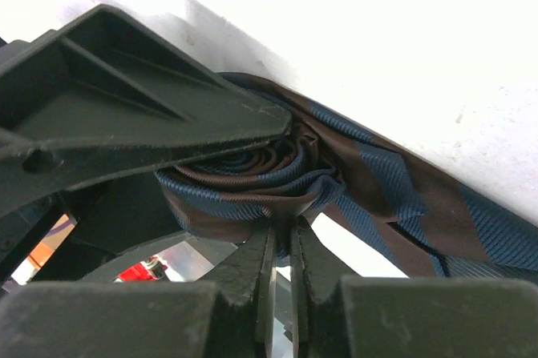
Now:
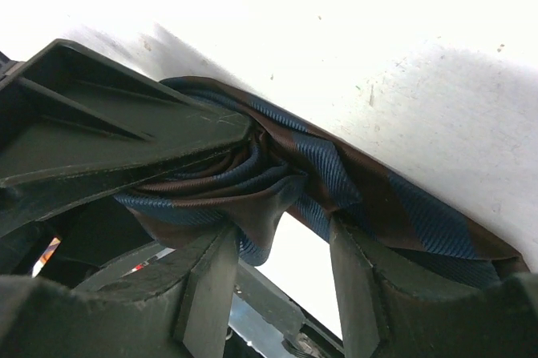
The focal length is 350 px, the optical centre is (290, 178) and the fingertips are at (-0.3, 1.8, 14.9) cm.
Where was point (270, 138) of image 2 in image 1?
[323, 144]
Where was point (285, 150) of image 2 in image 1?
[340, 157]
